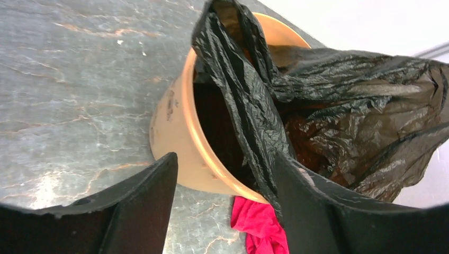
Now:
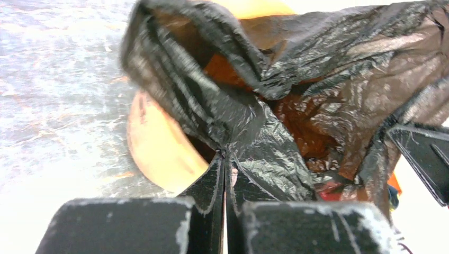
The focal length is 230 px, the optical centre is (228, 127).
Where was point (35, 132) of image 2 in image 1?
[76, 115]
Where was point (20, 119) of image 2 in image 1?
[67, 103]
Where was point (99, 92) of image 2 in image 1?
[131, 89]
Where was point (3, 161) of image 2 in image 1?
[48, 135]
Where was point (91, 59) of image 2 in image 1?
[129, 60]
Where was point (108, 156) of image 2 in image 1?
[130, 145]
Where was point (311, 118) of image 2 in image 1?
[310, 139]
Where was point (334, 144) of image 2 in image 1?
[326, 163]
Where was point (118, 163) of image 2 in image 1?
[138, 152]
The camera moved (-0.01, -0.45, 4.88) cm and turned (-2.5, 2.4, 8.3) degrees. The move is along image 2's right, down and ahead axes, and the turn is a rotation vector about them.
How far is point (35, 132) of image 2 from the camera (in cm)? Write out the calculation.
Same point in image 1: (76, 115)
Lens distortion: small
Without the rotation = (76, 115) rotated by (2.5, -2.4, -8.3) degrees = (61, 128)
Shift in x = 61 - 35 = 26 px
Pixels from centre = 61 - 228 = -167 px
Depth = (focal length * move right - pixels from centre * move ahead) / shift = (230 * (-0.01) - (-167) * 4.88) / 26 = (-2.3 - (-814.96)) / 26 = 812.66 / 26 = 31.3 cm
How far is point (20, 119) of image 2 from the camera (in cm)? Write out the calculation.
Same point in image 1: (67, 103)
Lens distortion: small
Without the rotation = (67, 103) rotated by (2.5, -2.4, -8.3) degrees = (49, 117)
Shift in x = 49 - 20 = 29 px
Pixels from centre = 49 - 228 = -179 px
Depth = (focal length * move right - pixels from centre * move ahead) / shift = (230 * (-0.01) - (-179) * 4.88) / 29 = (-2.3 - (-873.52)) / 29 = 871.22 / 29 = 30.0 cm
